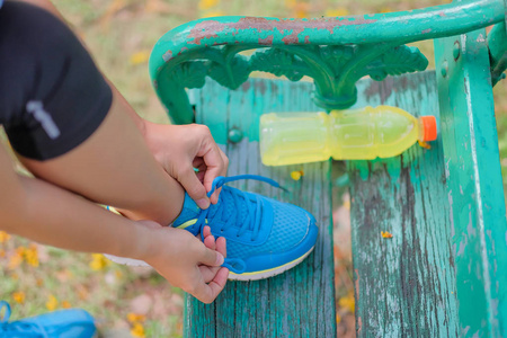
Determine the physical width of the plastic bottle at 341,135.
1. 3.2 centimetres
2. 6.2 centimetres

2.

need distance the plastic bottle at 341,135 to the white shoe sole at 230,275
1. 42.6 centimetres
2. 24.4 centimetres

2.

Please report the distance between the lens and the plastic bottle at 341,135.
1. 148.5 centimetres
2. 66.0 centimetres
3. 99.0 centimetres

3.

